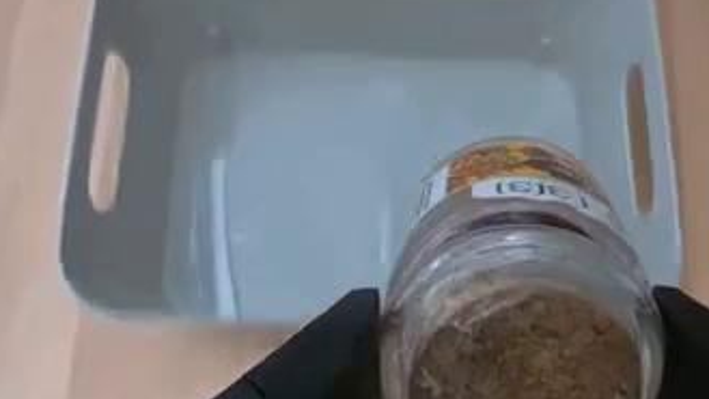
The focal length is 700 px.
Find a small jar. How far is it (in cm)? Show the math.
Location: (520, 328)
Endpoints: (384, 313), (656, 313)
Apparent size = 656 - 384 = 272 px
Actual size ≈ 3.6 cm
Distance = focal length × actual size / apparent size = 700 × 3.6 / 272 = 9.3 cm
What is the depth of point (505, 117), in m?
0.318
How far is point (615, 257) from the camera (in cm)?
9.3
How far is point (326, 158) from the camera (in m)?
0.306
